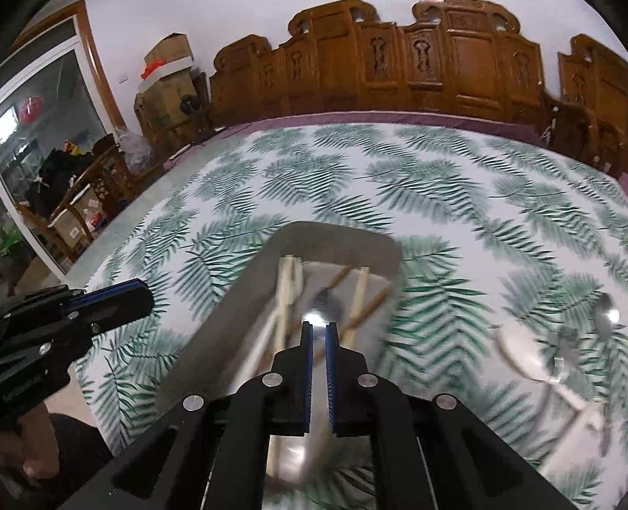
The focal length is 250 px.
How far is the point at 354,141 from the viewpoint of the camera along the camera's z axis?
506 millimetres

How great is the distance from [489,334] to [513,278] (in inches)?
2.90

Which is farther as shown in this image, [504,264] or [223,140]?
[223,140]

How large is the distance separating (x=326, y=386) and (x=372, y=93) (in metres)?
1.302

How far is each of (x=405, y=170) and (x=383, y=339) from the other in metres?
0.289

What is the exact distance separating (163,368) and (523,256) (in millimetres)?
410

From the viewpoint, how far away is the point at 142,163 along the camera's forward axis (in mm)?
1431

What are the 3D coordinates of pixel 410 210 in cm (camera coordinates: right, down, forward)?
(12.1, -5.7, 29.9)

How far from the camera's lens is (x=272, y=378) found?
0.078 metres

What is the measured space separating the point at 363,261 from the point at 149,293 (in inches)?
7.08

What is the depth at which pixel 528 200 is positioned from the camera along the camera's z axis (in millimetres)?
264

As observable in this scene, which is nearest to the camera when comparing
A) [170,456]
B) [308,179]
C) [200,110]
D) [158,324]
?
[170,456]

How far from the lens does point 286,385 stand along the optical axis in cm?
7.7

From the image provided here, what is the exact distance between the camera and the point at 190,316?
0.260m

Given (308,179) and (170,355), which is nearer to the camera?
(170,355)

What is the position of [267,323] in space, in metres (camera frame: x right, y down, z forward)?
(-0.043, 0.063, 0.225)

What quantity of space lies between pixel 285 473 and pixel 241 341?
0.125 meters

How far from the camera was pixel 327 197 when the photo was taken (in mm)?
361

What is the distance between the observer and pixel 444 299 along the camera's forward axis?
0.203 m

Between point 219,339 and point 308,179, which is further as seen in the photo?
point 308,179

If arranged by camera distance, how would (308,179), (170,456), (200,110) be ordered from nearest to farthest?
(170,456) < (308,179) < (200,110)

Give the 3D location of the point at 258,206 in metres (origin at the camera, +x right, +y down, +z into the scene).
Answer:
(-0.088, -0.078, 0.392)

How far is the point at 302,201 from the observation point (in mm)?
370
